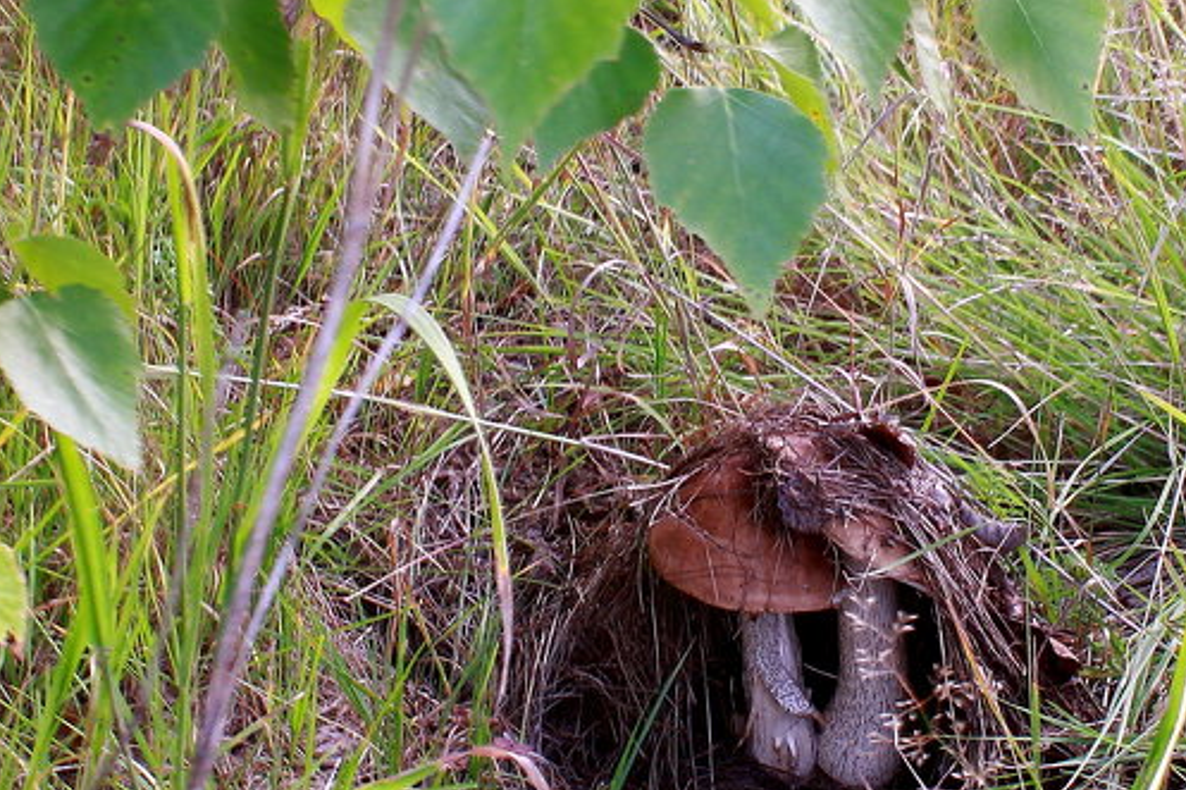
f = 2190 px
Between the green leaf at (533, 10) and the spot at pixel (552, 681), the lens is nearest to the green leaf at (533, 10).
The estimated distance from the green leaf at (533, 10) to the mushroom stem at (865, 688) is 23.3 inches.
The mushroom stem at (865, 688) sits 39.7 inches from the camera.
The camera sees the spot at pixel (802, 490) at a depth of 38.6 inches.
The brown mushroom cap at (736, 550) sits 38.8 inches from the camera.
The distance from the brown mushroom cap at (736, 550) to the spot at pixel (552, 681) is 4.9 inches.
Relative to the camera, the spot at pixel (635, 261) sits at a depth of 43.3 inches.
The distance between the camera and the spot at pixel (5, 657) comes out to 35.3 inches.
